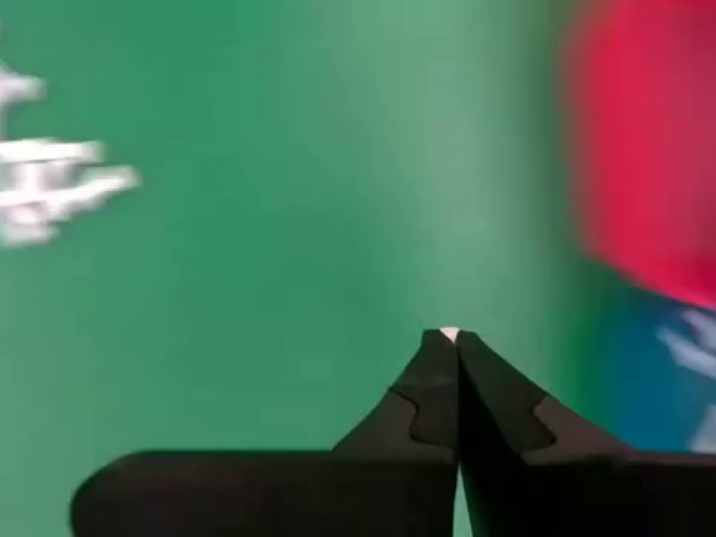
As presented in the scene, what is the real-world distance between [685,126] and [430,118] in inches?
4.42

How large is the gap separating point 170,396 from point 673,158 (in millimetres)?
244

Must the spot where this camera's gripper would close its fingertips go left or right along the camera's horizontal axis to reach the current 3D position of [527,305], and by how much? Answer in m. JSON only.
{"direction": "right", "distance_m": 0.054}

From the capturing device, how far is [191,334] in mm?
218

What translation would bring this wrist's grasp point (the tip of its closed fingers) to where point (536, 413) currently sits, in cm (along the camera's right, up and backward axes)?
(0.3, -0.2, 4.2)

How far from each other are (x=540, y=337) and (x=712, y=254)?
0.087 metres

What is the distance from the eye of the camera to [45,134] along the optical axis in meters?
0.213

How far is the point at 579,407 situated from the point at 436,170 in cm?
12.6

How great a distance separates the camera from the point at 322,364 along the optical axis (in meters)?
0.216

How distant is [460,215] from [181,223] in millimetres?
119

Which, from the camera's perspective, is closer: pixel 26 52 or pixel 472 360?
pixel 472 360

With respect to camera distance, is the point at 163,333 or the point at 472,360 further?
the point at 163,333

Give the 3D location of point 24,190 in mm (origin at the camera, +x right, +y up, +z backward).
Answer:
(-137, 32, -215)

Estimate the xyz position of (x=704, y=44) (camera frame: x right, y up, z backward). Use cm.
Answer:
(15.0, 9.8, -19.4)

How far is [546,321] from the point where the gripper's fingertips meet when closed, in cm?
12.0

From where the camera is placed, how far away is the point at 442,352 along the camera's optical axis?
3.57 inches

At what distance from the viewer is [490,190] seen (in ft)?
0.677

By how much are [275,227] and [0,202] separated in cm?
11.3

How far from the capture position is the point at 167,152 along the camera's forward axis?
0.694ft

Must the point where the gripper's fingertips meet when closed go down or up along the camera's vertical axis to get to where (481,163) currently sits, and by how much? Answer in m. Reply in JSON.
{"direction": "up", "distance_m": 0.064}

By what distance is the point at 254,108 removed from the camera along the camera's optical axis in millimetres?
208

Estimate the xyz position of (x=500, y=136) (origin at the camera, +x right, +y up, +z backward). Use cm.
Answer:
(6.2, 5.7, -20.4)

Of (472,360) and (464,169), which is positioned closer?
(472,360)

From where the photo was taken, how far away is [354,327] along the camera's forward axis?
0.702ft

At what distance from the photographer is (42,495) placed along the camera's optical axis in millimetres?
227
